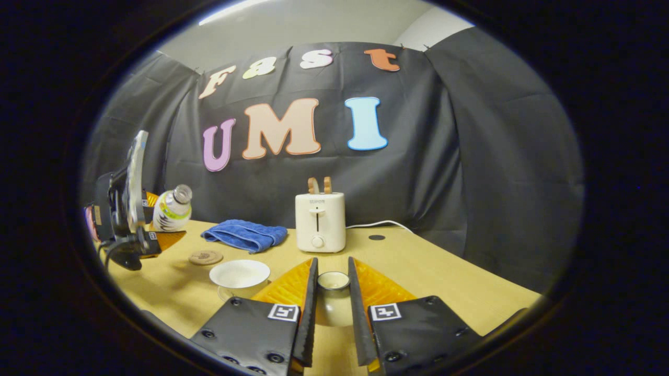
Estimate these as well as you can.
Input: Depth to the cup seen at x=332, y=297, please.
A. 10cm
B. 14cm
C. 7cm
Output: A.
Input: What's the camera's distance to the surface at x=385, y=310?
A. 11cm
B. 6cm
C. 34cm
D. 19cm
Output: B.
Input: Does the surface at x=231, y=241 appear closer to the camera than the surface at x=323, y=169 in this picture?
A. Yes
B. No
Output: A.
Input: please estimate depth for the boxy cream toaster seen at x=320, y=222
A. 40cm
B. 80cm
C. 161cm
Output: A.
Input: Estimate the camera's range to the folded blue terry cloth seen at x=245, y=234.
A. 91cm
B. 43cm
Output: B.
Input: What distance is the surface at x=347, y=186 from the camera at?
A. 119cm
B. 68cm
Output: B.
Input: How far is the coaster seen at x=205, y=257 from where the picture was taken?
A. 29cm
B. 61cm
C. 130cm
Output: A.
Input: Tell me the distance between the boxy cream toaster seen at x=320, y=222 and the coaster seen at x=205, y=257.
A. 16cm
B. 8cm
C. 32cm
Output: C.
